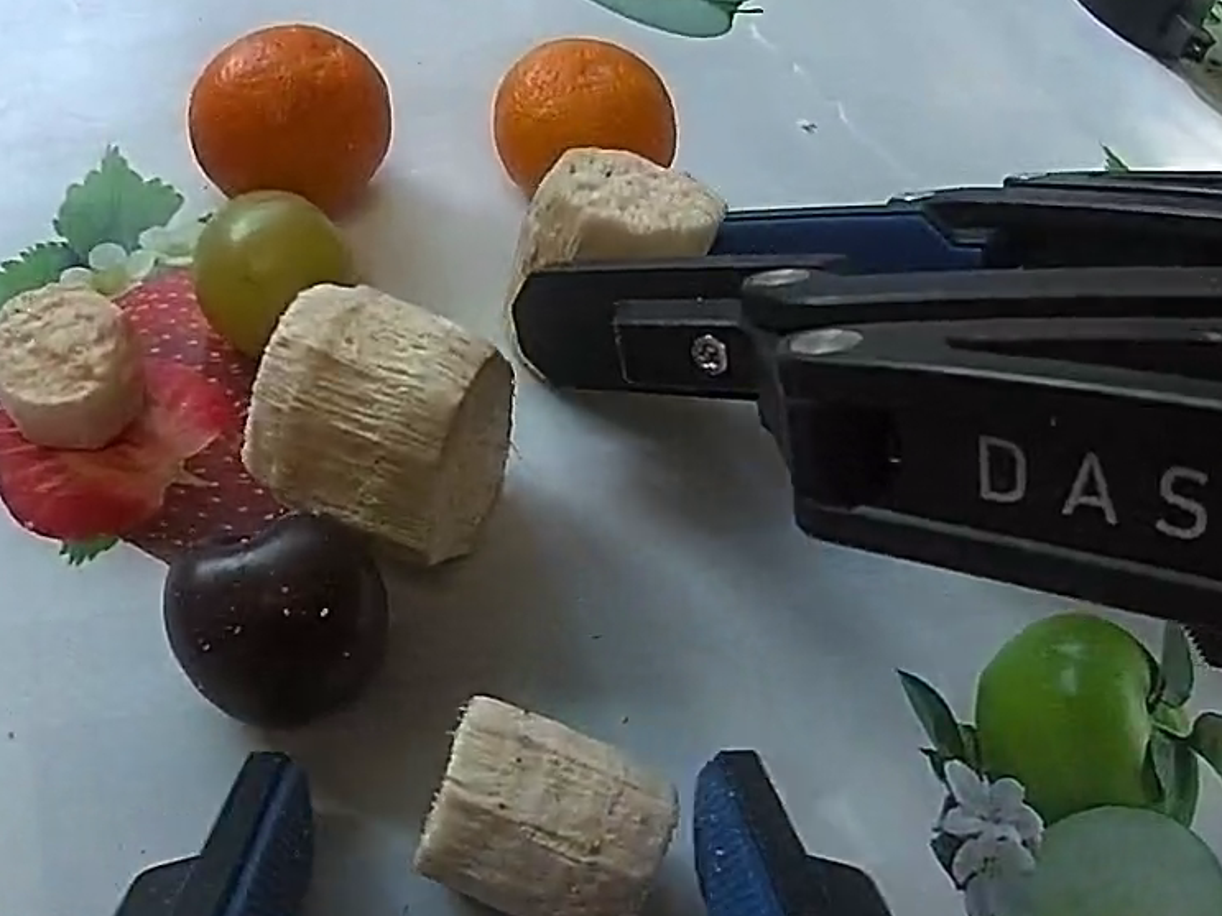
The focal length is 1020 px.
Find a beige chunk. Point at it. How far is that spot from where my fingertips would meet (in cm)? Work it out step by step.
Where the fingertips would meet: pixel (495, 778), depth ≈ 13.1 cm
Beige chunk: pixel (550, 821), depth ≈ 10.9 cm
Ahead = object depth − fingertip depth = 10.9 − 13.1 = -2.2 cm
Right of the fingertips ≈ 0.6 cm
Down from the fingertips ≈ -0.1 cm
Straight-line distance = √(ahead² + right² + down²) = √((-2.2)² + 0.6² + (-0.1)²) = 2.3 cm
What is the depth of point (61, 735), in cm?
12.7
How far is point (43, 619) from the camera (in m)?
0.134
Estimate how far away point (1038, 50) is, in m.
0.277
